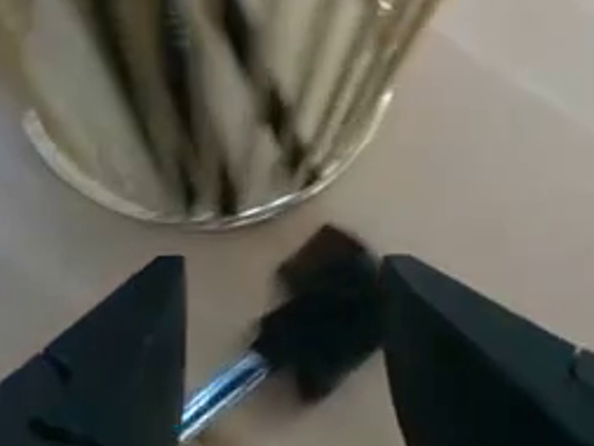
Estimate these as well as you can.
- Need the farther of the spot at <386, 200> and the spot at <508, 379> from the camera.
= spot at <386, 200>
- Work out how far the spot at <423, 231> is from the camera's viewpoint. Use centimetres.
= 14.8
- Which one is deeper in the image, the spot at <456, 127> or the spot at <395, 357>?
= spot at <456, 127>
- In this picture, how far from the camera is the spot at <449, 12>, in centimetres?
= 15.7
